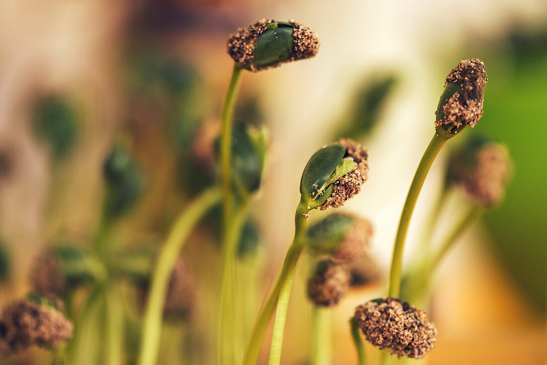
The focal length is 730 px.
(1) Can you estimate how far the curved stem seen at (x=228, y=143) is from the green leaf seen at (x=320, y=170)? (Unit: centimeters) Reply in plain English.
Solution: The estimated distance from the curved stem seen at (x=228, y=143) to the green leaf seen at (x=320, y=170) is 2.6 centimeters.
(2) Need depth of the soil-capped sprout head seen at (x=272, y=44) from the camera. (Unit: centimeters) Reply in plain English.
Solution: From the viewpoint of this photo, the soil-capped sprout head seen at (x=272, y=44) is 10.6 centimeters away.
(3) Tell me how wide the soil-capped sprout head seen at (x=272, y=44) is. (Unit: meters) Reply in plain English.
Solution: The true width of the soil-capped sprout head seen at (x=272, y=44) is 0.007 meters.
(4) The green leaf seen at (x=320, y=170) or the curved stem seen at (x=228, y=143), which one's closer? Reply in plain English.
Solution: Of the curved stem seen at (x=228, y=143) and the green leaf seen at (x=320, y=170), the lower depth value goes to the green leaf.
